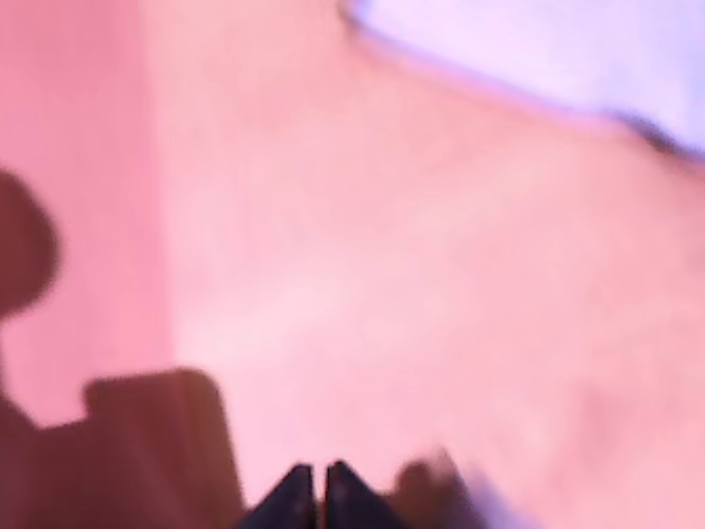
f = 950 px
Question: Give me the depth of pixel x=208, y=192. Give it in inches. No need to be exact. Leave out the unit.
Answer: 8

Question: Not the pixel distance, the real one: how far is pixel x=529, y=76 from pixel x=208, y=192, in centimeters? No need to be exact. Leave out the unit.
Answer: 9

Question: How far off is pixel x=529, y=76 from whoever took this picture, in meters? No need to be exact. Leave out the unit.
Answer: 0.25

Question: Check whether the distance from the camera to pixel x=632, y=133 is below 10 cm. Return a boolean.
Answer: false

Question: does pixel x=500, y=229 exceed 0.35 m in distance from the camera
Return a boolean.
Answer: false

